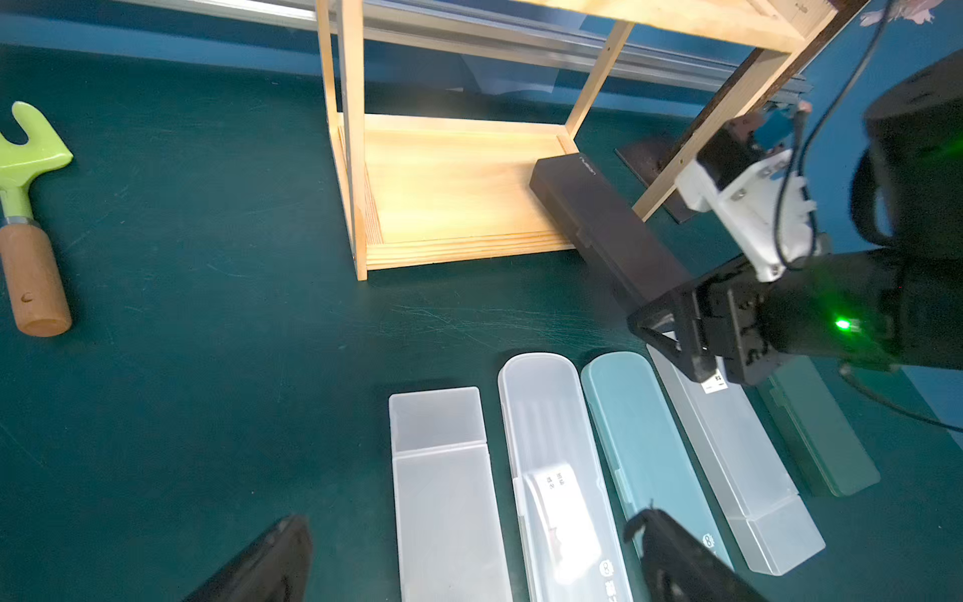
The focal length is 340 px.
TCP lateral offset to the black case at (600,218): 0.120 m right.
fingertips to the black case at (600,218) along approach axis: 0.269 m.
